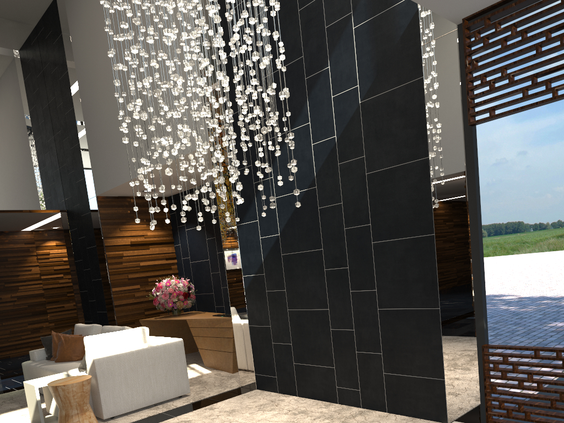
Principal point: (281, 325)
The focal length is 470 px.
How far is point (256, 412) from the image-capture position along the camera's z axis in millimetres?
4551

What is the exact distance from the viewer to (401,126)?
3.58m

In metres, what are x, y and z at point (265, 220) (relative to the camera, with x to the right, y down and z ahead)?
(-0.17, -1.07, 4.85)

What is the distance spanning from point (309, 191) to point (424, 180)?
117cm

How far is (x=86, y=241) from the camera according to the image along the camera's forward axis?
821 cm

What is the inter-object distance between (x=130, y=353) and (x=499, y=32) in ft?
13.6

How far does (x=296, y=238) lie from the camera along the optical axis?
457cm

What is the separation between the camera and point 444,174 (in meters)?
3.41

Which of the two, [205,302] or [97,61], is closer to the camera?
[97,61]

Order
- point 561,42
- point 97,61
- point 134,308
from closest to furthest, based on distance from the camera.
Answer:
point 561,42
point 97,61
point 134,308

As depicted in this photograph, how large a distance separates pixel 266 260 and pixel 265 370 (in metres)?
1.22

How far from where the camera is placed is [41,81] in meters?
8.31

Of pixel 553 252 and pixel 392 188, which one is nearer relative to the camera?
pixel 553 252

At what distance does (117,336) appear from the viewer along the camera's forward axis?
5.10 metres

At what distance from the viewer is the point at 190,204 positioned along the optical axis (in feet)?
26.3

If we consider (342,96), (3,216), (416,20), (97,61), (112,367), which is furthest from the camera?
(3,216)

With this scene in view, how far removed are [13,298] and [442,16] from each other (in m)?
10.5

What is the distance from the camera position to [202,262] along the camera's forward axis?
8040mm

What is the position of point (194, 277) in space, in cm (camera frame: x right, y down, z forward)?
(-152, -84, 830)

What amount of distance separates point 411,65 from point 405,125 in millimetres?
400

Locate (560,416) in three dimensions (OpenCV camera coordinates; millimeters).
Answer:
(1763, 573, 3007)

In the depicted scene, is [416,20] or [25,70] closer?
[416,20]

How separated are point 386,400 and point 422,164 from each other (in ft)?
6.38
